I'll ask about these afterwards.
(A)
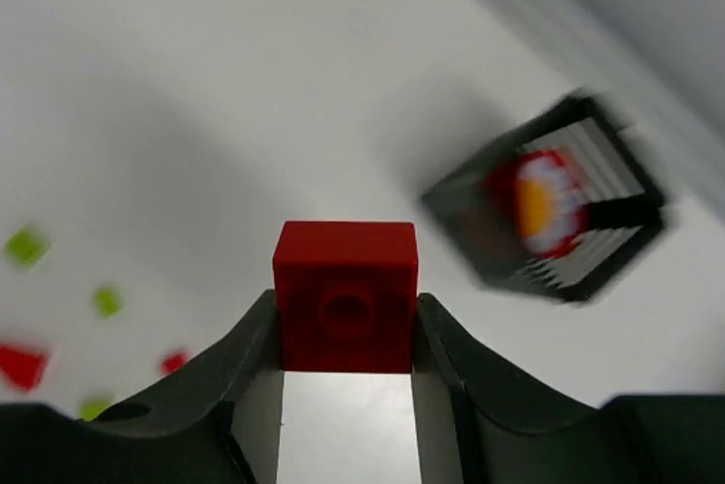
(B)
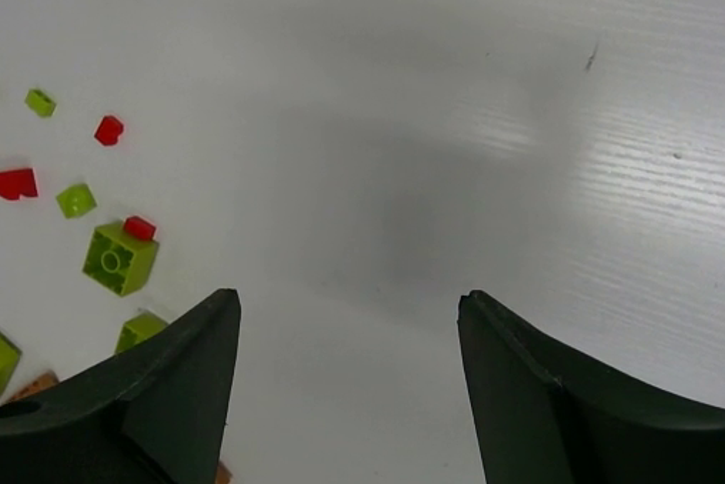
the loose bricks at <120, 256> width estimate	4 cm
